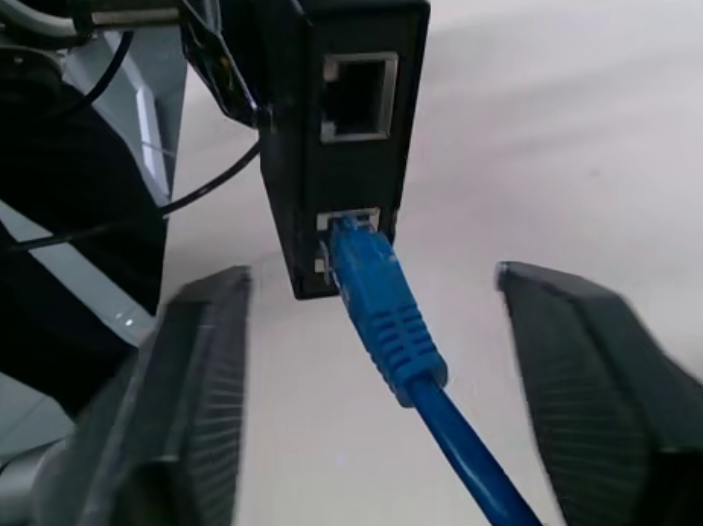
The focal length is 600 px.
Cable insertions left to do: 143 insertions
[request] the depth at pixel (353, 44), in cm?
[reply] 9.6cm.
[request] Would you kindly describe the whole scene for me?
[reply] A black box with two visible ports sits near the top of the view, with a blue cable in the lower port and the upper one empty. Two dark, ridged gripper fingers stand open on either side, over a pale, plain surface. On the left there are thin black cables, dark shapes and some grey areas.
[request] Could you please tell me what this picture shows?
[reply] A blue network cable is plugged into a black box with ports, seen between two dark gripper fingers above a pale surface.
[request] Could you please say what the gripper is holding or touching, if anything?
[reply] Nothing, as far as can be seen
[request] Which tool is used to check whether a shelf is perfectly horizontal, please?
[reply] A spirit level
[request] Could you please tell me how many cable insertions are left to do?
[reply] 143 insertions
